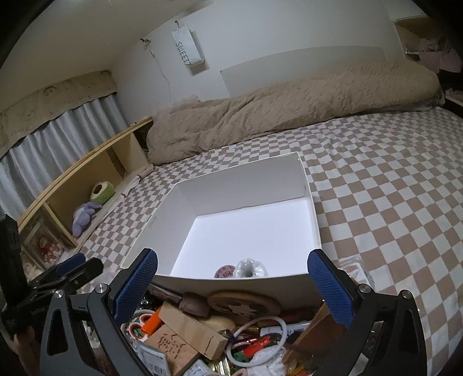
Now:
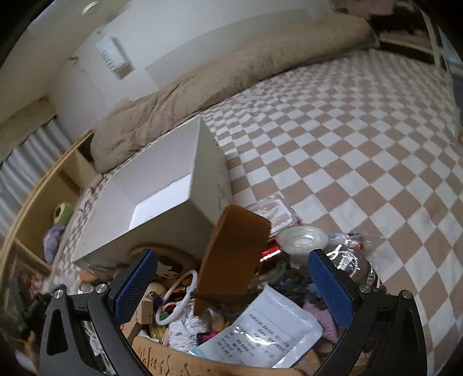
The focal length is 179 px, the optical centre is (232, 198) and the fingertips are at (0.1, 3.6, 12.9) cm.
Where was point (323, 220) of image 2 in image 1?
[389, 291]
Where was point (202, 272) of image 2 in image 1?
[310, 332]
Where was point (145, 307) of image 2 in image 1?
[221, 345]
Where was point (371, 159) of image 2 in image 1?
[432, 241]
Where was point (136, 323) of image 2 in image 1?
[198, 354]
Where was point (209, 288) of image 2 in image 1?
[307, 343]
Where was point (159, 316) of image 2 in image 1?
[231, 354]
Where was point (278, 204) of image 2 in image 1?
[358, 268]
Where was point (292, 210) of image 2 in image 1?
[369, 277]
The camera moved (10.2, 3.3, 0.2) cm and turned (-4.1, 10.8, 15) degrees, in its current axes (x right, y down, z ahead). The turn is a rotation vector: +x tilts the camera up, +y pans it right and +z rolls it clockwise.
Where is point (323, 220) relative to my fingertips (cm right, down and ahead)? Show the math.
In image 1: (389, 291)
Lens distortion: too large to triangulate
Estimated depth: about 19.9 cm
Right of the camera: about 11.2 cm
Down from the camera: about 2.7 cm
From the fingertips = (right, down, depth) - fingertips = (11.2, 2.7, 19.9) - (0.1, 3.6, 12.9) = (11.1, -0.9, 7.0) cm
Between the fingers? no
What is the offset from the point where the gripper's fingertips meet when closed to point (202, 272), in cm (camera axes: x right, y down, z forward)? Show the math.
In image 1: (310, 332)
Lens distortion: too large to triangulate
Estimated depth: about 14.2 cm
Right of the camera: about -2.6 cm
Down from the camera: about 6.3 cm
From the fingertips = (right, down, depth) - fingertips = (-2.6, 6.3, 14.2) - (0.1, 3.6, 12.9) = (-2.7, 2.7, 1.3) cm
Between the fingers? no
